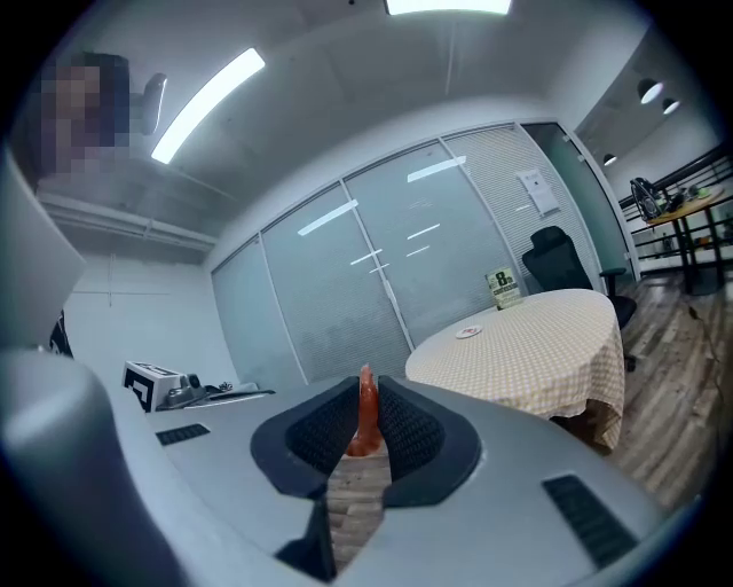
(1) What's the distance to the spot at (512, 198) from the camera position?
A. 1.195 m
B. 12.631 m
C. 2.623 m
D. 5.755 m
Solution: A
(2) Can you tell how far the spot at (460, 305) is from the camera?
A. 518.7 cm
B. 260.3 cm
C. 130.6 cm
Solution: C
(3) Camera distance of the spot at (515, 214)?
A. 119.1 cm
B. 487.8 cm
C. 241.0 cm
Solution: A
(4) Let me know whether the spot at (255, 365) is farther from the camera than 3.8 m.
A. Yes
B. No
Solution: B
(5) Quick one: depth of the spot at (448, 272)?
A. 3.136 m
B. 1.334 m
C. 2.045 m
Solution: B
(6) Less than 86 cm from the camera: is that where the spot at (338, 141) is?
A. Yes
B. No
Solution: B
